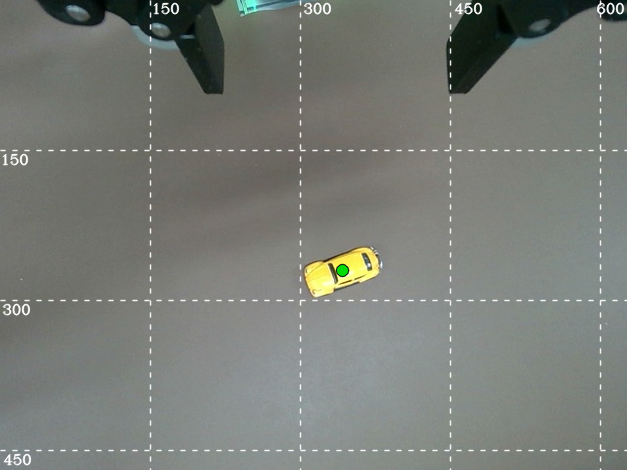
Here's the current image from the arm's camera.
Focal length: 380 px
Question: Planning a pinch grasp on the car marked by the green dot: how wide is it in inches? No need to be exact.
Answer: About 2 inches across.

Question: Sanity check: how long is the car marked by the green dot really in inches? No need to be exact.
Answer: Maybe 4 inches.

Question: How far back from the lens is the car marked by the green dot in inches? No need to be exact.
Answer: I'd estimate 20 inches.

